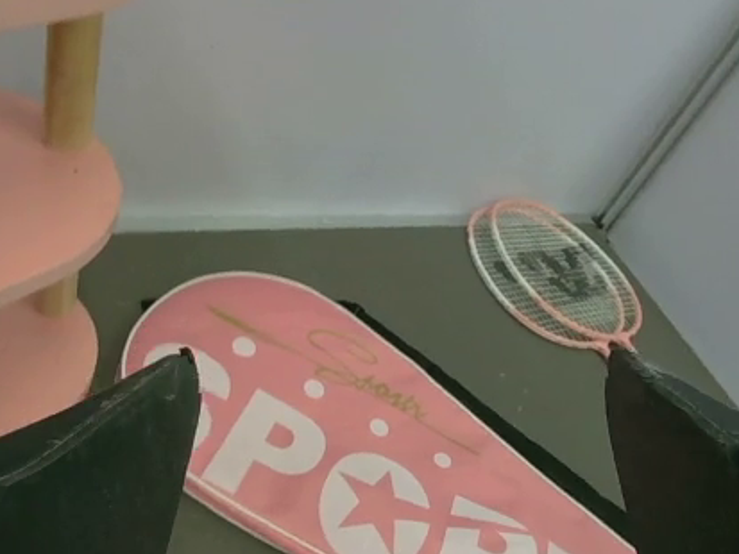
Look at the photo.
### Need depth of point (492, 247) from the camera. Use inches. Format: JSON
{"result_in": 34.3}

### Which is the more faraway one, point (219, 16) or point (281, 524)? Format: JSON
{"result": "point (219, 16)"}

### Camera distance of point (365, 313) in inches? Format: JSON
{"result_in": 27.9}

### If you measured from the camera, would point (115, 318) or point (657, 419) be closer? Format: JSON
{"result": "point (657, 419)"}

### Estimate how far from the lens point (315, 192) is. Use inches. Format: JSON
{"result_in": 31.9}

